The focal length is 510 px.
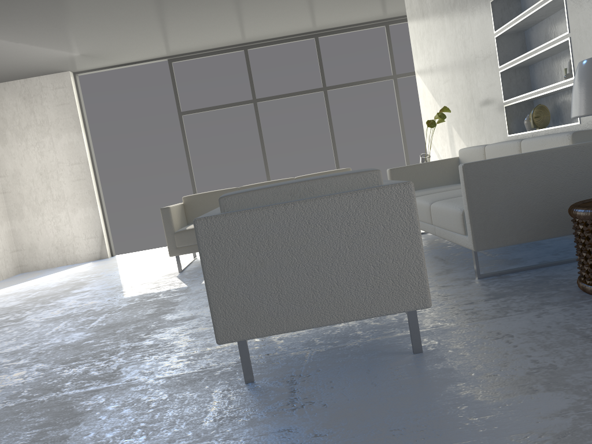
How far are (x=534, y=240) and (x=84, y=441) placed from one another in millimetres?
2148

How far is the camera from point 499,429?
1226 mm

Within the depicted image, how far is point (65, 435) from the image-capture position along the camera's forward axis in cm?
161

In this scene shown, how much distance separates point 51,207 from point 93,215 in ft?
1.85

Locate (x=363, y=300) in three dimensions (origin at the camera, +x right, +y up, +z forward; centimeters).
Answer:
(23, -27, 174)

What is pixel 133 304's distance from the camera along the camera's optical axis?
11.4 ft

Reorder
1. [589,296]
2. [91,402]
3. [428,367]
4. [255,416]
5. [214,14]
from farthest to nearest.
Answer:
[214,14] → [589,296] → [91,402] → [428,367] → [255,416]

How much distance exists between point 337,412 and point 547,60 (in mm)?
3080

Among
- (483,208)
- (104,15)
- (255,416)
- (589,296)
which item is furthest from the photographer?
(104,15)

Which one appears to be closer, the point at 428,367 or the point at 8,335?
the point at 428,367

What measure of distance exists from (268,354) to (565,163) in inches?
67.1

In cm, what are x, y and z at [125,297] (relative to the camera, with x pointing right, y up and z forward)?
(-126, -56, 380)

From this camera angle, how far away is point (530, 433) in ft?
3.90

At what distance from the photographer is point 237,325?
5.69 ft

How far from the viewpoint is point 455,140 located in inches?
196

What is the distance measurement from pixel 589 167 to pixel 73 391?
2.54 metres

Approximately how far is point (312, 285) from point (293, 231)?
195mm

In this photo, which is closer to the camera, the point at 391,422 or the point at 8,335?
the point at 391,422

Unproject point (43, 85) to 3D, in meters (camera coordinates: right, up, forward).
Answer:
(-3.29, 1.78, 6.68)

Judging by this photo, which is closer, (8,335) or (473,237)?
(473,237)

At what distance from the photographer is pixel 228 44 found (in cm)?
671

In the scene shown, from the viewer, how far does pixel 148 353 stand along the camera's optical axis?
232cm

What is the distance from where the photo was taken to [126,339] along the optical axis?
2.63 m
